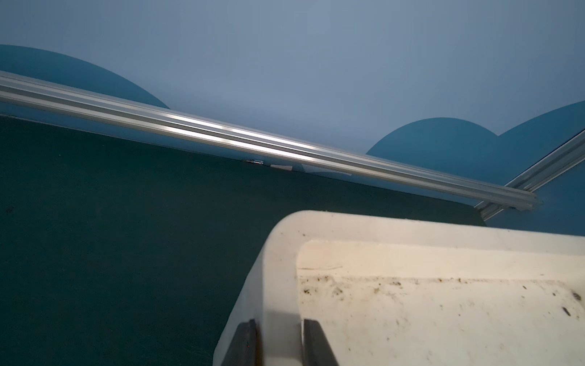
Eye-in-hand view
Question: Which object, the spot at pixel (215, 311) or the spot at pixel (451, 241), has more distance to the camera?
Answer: the spot at pixel (215, 311)

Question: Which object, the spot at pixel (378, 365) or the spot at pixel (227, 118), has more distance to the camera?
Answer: the spot at pixel (227, 118)

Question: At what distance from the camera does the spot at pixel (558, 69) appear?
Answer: 41.9 cm

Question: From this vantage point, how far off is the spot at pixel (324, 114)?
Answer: 46.5 cm

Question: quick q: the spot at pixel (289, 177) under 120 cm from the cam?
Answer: yep

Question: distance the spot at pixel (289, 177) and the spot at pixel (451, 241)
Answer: 36.0 cm

